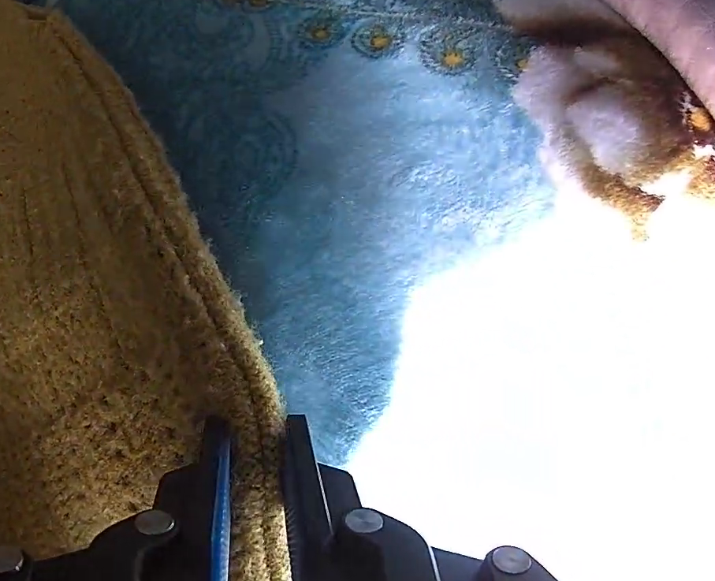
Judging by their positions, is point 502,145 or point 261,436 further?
point 502,145

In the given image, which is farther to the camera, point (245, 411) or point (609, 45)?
point (609, 45)

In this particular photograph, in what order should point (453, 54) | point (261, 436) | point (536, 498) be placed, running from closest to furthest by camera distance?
point (261, 436)
point (536, 498)
point (453, 54)

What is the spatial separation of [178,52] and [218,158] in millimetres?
66

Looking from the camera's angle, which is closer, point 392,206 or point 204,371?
point 204,371

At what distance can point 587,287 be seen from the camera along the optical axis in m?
0.154

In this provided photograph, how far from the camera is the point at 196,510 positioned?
78 mm

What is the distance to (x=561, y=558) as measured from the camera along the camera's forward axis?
0.137 m

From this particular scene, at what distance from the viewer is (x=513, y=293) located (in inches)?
6.16

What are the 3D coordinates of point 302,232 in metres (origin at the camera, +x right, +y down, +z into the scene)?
(-0.019, -0.020, 0.169)

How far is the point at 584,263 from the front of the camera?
15.5 cm

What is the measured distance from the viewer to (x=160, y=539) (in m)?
0.067

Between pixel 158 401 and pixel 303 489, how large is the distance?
5.2 cm

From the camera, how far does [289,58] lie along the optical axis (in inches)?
7.26

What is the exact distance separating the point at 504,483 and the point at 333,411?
0.063 m

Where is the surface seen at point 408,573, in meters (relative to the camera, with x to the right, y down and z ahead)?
(0.010, 0.043, 0.066)

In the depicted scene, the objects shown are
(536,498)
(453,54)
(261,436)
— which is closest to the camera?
(261,436)

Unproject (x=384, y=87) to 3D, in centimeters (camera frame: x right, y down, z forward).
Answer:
(1.3, -7.8, 17.6)

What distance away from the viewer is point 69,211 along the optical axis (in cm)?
13.2

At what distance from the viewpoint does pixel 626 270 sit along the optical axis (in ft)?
0.502

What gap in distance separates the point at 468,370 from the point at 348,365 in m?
0.040

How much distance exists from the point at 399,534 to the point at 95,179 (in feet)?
0.428

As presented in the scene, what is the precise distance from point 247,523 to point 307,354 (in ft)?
0.217
